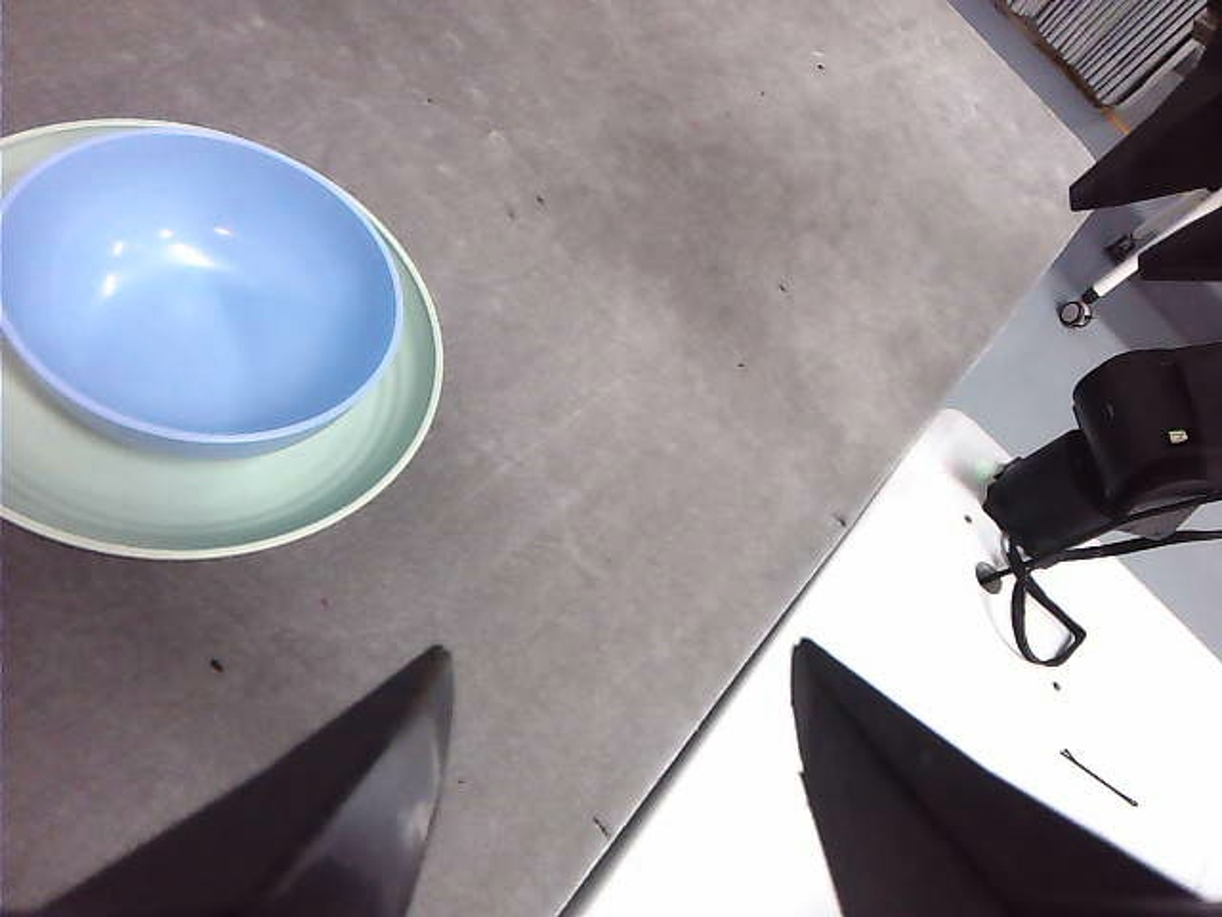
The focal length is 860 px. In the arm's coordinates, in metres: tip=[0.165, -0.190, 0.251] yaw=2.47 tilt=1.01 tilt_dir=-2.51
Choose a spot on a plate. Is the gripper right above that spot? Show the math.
Plate: at (289, 490)
Spot straight below the gripper: (369, 892)
Gap right in the image ≈ -0.056 m
Gap up in the image ≈ 0.135 m
Image right, in the arm's axes = (cos(yaw), sin(yaw)) = (cos(2.47), sin(2.47)) = (-0.783, 0.622)
Image up, in the arm's axes = (-sin(yaw), cos(yaw)) = (-0.622, -0.783)
Move = gap right × image right + gap up × image up = -0.056 × (-0.783, 0.622) + 0.135 × (-0.622, -0.783) = (-0.040, -0.141) m
Target = tip + move = (0.165, -0.190) + (-0.040, -0.141) = (0.125, -0.331) m
Distance to move = √((-0.040)² + (-0.141)²) = 0.147 m
Lined up (within 0.02 m)? 0.147 ≥ 0.02, so no
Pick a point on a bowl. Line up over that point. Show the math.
Bowl: at (189, 289)
Spot straight below the gripper: (369, 892)
Gap right in the image ≈ -0.111 m
Gap up in the image ≈ 0.212 m
Image right, in the arm's axes = (cos(yaw), sin(yaw)) = (cos(2.47), sin(2.47)) = (-0.783, 0.622)
Image up, in the arm's axes = (-sin(yaw), cos(yaw)) = (-0.622, -0.783)
Move = gap right × image right + gap up × image up = -0.111 × (-0.783, 0.622) + 0.212 × (-0.622, -0.783) = (-0.045, -0.235) m
Target = tip + move = (0.165, -0.190) + (-0.045, -0.235) = (0.120, -0.425) m
Distance to move = √((-0.045)² + (-0.235)²) = 0.239 m
Already lined up (within 0.02 m)? 0.239 ≥ 0.02, so no
